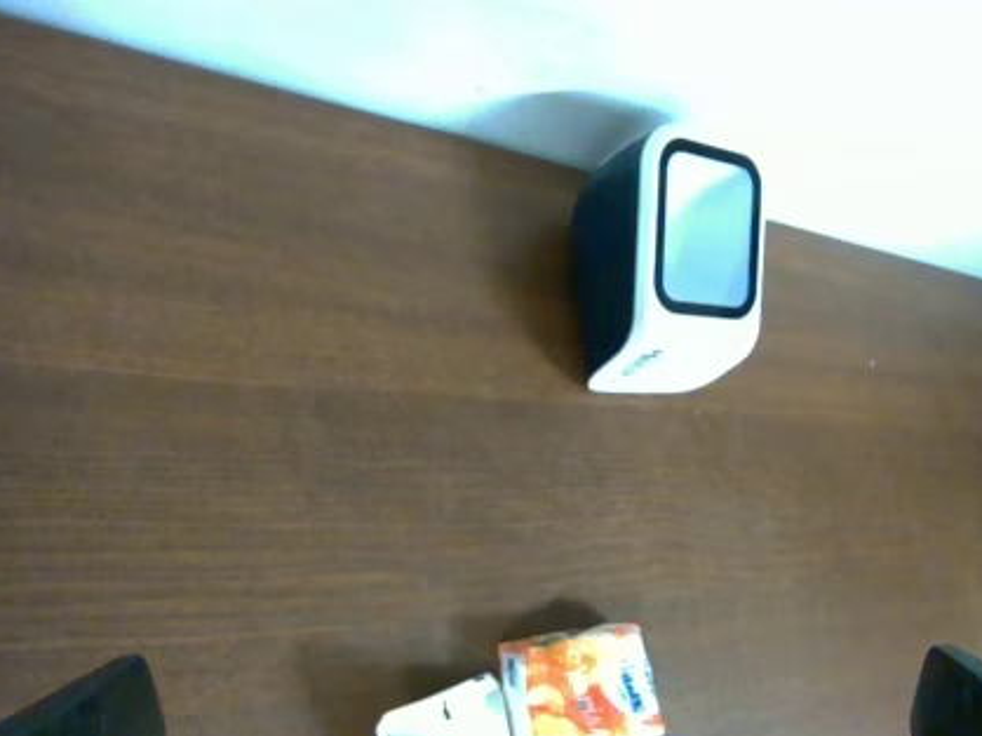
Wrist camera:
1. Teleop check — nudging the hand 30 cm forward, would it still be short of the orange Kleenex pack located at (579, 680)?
No
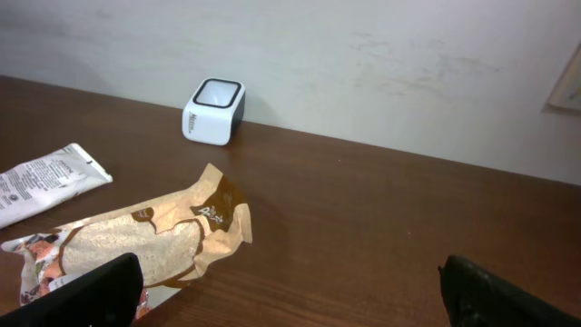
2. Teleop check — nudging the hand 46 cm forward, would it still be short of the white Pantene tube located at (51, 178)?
No
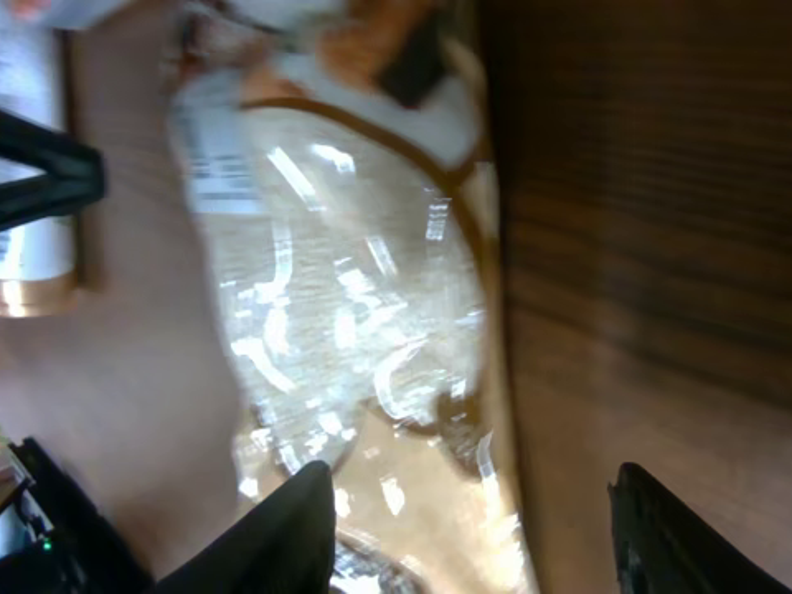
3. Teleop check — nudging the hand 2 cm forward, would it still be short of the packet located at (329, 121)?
Yes
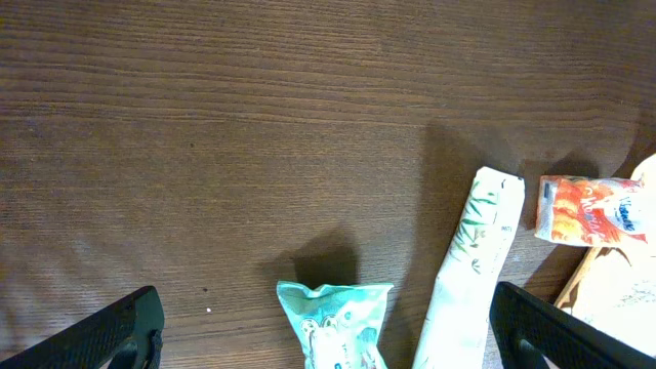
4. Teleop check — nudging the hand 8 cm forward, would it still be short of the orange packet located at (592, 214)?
Yes
